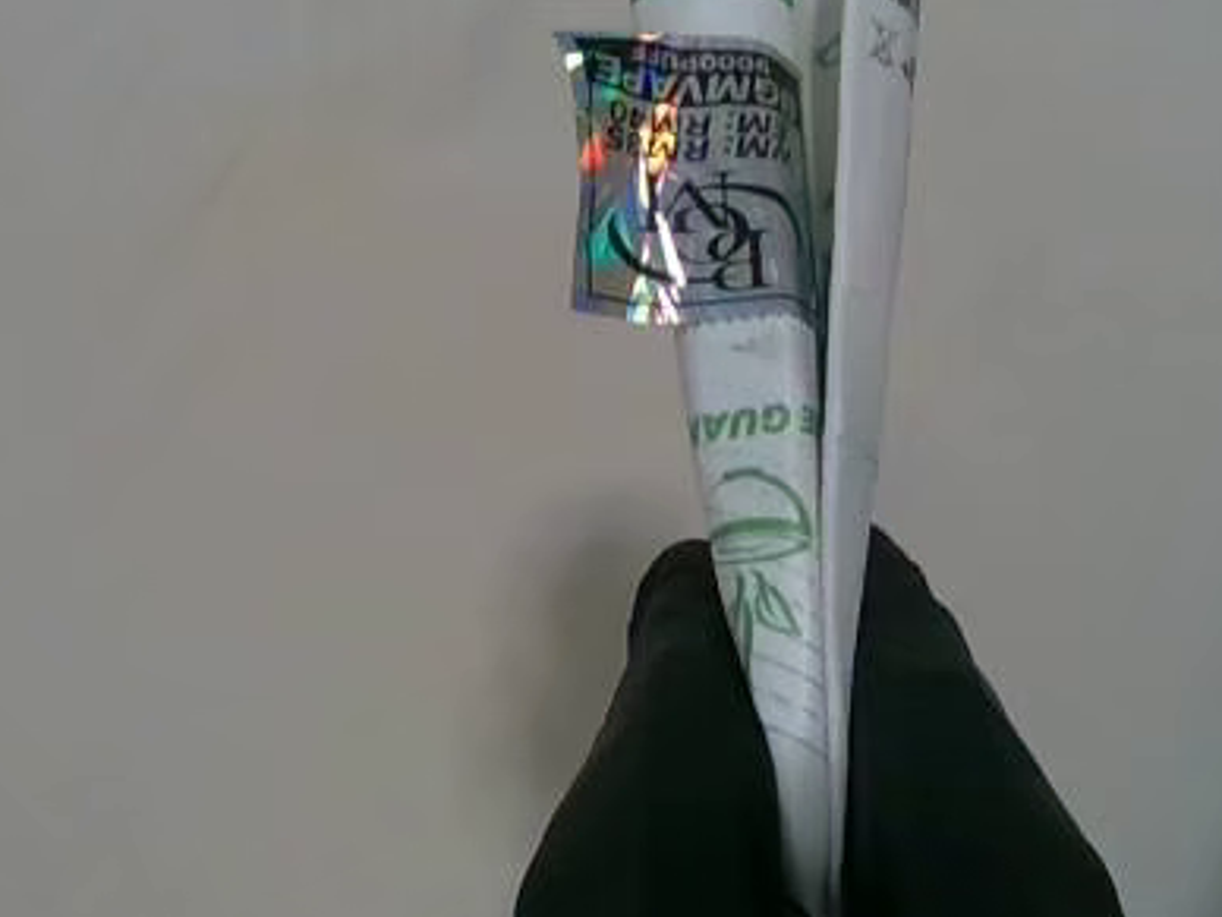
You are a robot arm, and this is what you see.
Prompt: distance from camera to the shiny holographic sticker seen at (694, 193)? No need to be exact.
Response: Around 8 centimeters

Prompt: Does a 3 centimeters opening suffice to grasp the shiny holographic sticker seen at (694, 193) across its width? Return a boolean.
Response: True

